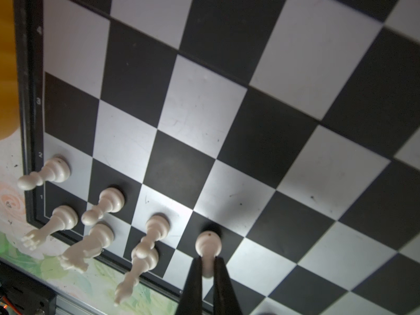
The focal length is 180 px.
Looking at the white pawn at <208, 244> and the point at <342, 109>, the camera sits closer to the point at <342, 109>.
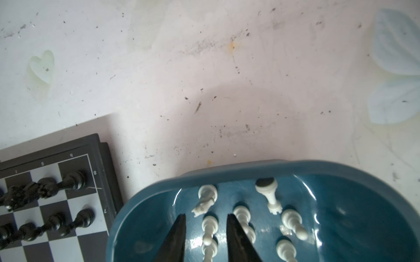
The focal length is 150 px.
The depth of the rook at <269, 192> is 5 inches.
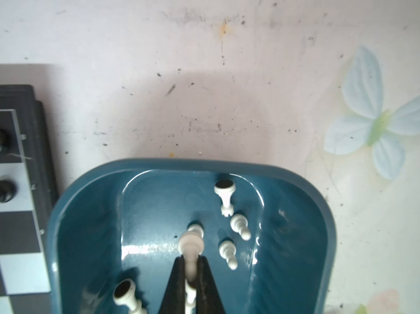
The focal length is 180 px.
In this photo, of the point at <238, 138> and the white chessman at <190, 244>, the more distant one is the point at <238, 138>.
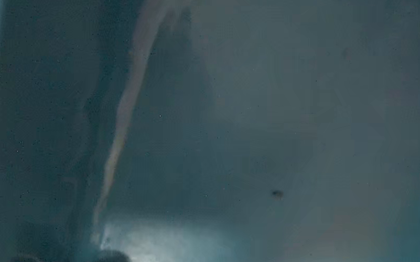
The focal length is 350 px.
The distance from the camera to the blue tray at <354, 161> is 5 inches.
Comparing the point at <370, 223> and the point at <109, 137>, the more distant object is the point at <370, 223>.
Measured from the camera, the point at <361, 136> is 4 inches away.
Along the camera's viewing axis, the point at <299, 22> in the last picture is 4 inches out.
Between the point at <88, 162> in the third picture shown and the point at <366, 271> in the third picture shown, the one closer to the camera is the point at <88, 162> in the third picture shown.
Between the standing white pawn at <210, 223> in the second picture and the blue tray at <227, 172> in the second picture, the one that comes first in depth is the blue tray.
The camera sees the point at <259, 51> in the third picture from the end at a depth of 5 inches.
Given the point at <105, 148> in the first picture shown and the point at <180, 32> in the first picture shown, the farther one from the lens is the point at <105, 148> in the first picture shown.
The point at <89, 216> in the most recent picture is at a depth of 4 inches.
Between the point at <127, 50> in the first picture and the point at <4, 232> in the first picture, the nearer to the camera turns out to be the point at <127, 50> in the first picture.
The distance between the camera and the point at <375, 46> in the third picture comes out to 7 inches.
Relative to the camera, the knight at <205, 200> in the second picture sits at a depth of 5 inches.
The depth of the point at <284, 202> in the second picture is 5 inches.
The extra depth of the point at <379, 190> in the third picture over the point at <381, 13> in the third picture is 1 inch.
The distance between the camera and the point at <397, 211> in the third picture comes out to 8 inches.
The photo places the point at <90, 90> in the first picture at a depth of 4 inches.
